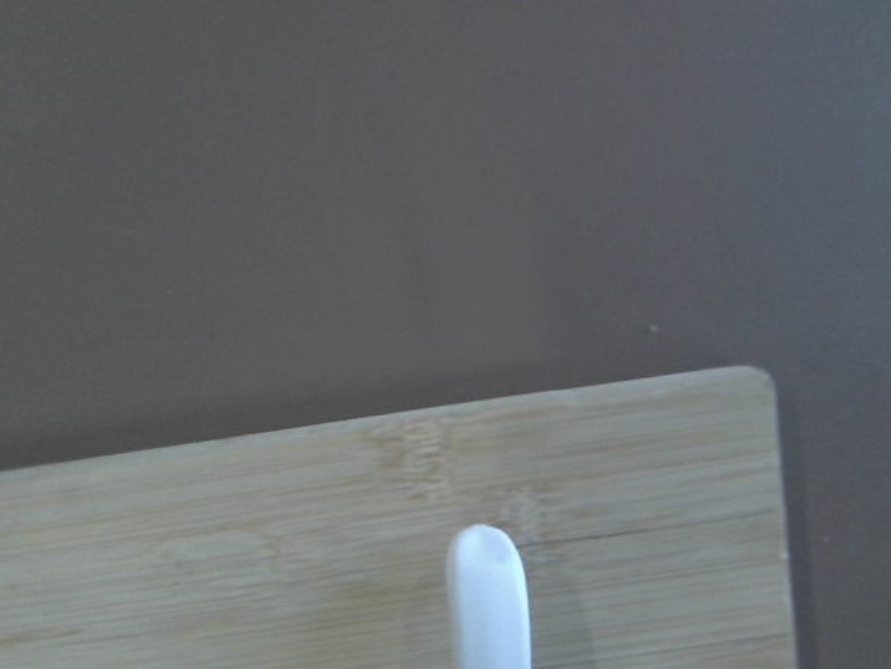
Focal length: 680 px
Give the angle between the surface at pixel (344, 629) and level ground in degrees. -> 0 deg.
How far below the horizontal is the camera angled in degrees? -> 88 deg.
